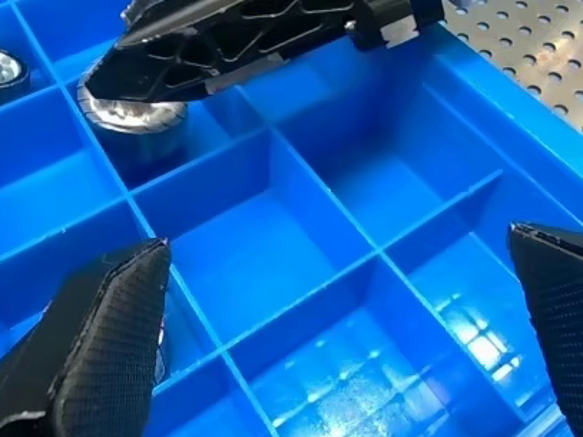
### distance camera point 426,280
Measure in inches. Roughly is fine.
The depth is 8 inches.

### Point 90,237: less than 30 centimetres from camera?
yes

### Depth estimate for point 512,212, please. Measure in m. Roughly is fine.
Its depth is about 0.19 metres.

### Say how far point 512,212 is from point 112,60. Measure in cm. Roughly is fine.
About 14 centimetres apart.

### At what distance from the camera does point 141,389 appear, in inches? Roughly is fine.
Point 141,389 sits about 3 inches away.

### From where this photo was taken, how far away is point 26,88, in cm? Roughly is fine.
Estimated at 21 centimetres.

